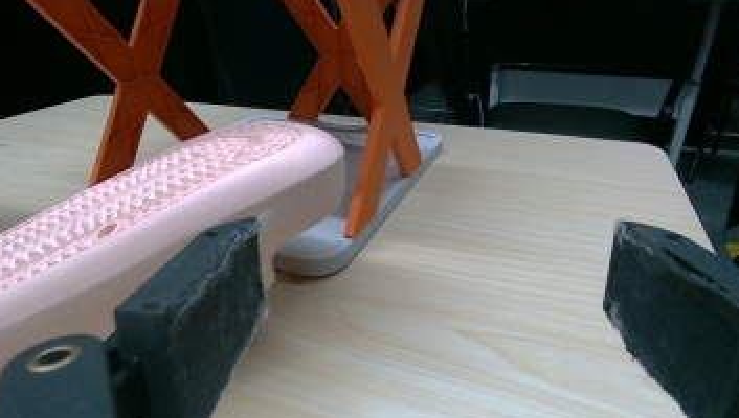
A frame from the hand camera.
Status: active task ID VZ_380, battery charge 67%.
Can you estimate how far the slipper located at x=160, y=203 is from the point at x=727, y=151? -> About 8.6 ft.
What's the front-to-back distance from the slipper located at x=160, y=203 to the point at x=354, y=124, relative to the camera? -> About 1.2 ft.
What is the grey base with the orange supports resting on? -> It is resting on the wooden table.
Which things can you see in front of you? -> Pink textured object, orange crossed supports, grey base, table, chair, gripper fingers.
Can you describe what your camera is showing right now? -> My open gripper is over a light wood-grain table, with a pink, bumpy-textured object on the left and crossed orange supports on a grey base behind it.
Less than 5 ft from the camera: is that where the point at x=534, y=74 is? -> No.
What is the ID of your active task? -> The active task ID is VZ_380.
